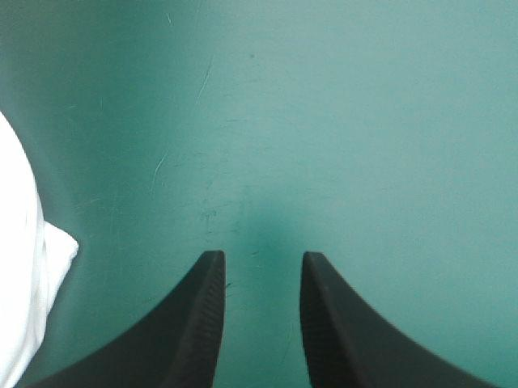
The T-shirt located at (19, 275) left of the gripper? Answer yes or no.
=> Yes
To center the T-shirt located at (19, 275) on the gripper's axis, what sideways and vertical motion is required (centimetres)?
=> Left by 18.1 cm / down by 10.5 cm
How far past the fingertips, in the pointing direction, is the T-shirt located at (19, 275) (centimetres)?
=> 15.4 cm
